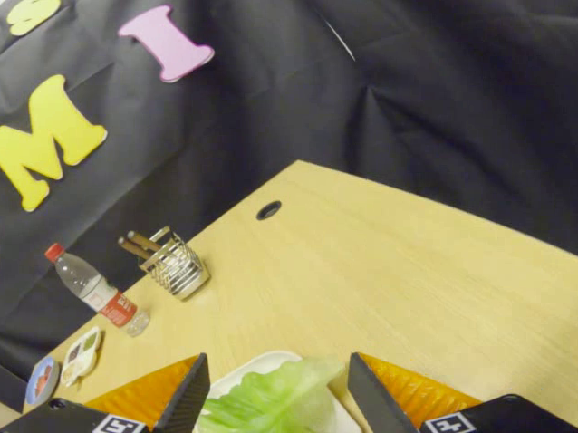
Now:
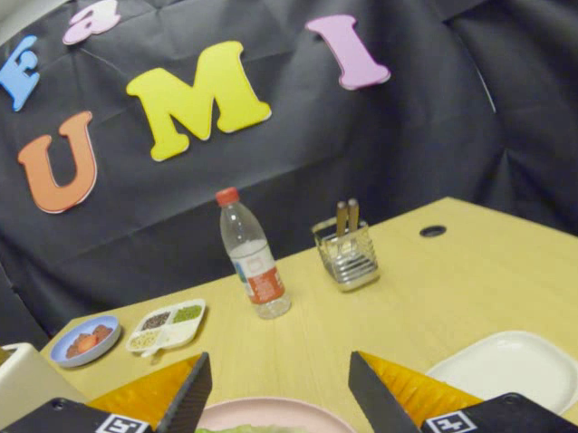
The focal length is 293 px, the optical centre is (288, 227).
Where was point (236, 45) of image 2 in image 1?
[58, 78]
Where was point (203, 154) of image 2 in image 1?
[63, 191]
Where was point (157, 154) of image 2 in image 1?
[27, 205]
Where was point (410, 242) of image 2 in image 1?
[247, 228]
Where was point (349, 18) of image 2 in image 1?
[163, 9]
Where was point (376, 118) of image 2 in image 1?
[212, 98]
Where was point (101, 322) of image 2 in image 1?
[47, 363]
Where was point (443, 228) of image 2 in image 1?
[279, 204]
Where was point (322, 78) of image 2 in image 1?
[145, 80]
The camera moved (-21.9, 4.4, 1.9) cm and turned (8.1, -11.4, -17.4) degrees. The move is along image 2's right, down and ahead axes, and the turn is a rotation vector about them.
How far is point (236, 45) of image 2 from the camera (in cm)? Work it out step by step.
Same point in image 1: (58, 78)
Lens distortion: too large to triangulate
Depth by eye ≈ 68.7 cm
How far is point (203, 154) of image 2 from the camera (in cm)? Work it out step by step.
Same point in image 1: (63, 191)
Lens distortion: too large to triangulate
Depth by eye ≈ 75.0 cm
